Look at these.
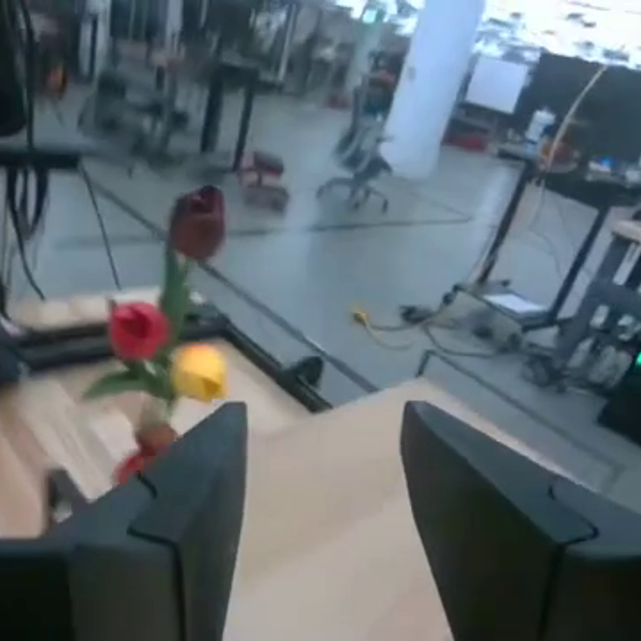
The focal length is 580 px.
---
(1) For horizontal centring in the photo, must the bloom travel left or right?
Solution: right
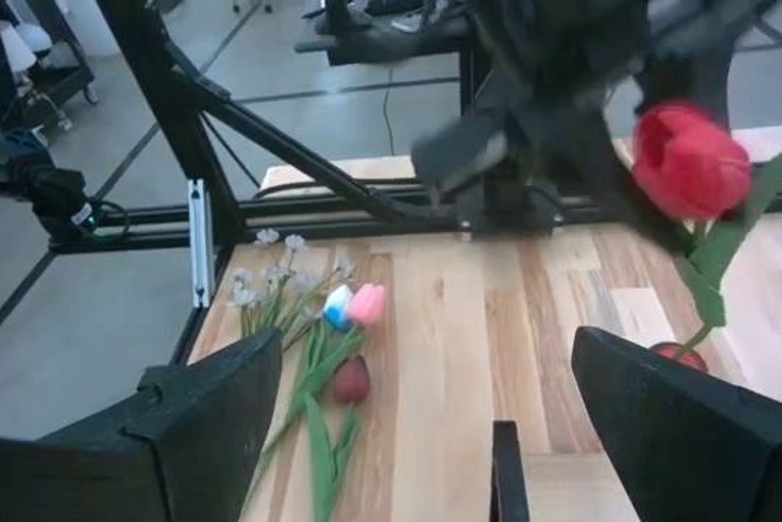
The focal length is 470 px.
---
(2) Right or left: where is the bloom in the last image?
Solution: right
